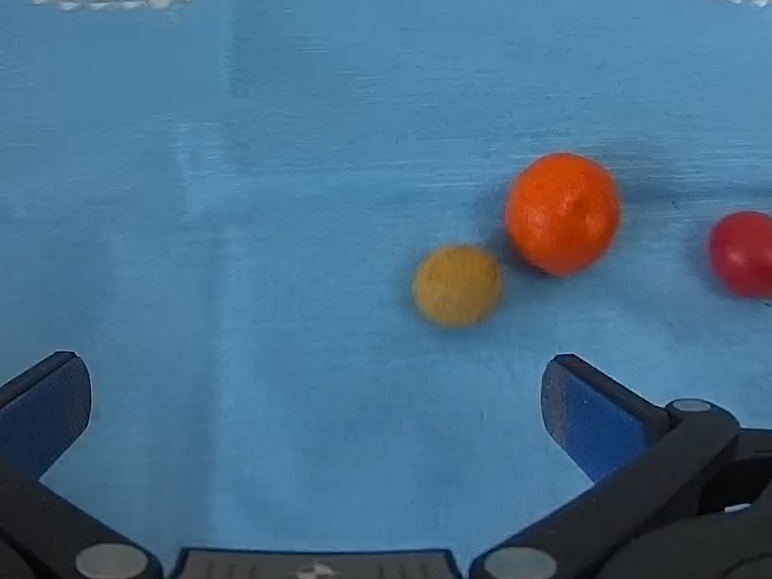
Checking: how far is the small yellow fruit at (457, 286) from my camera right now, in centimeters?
~20.3 cm
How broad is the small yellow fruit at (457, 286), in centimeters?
~2.7 cm
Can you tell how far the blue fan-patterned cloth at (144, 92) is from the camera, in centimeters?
~26.0 cm
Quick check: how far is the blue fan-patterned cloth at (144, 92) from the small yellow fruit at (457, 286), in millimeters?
~139 mm
